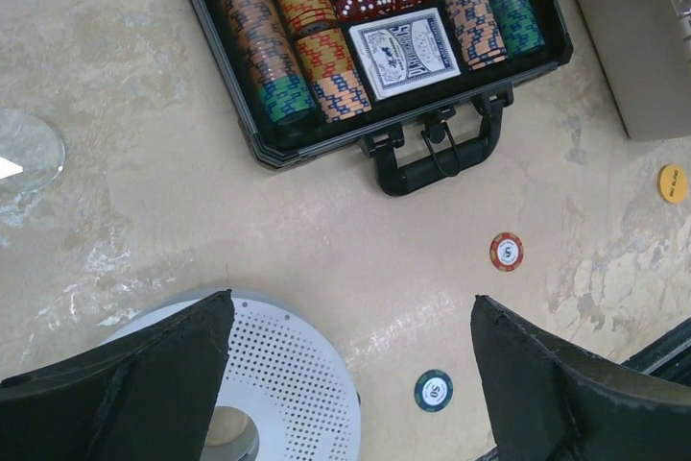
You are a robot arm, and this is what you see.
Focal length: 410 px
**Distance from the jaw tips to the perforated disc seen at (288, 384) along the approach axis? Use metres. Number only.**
0.031

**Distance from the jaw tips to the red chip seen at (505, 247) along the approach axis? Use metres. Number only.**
0.191

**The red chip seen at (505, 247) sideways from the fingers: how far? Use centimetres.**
right by 14.2

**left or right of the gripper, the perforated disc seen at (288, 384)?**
left

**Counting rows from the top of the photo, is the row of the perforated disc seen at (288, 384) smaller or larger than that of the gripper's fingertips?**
larger

